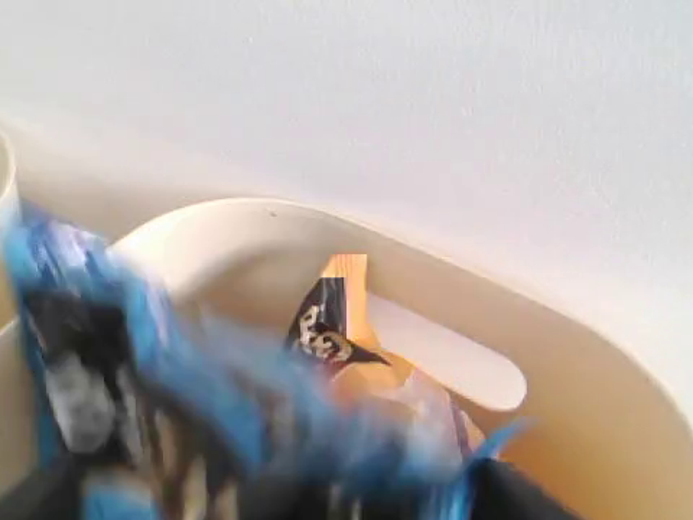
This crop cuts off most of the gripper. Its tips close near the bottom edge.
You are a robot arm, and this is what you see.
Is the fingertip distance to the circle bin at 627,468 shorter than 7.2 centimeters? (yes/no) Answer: No.
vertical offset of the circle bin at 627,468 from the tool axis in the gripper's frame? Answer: Down 3.3 centimeters.
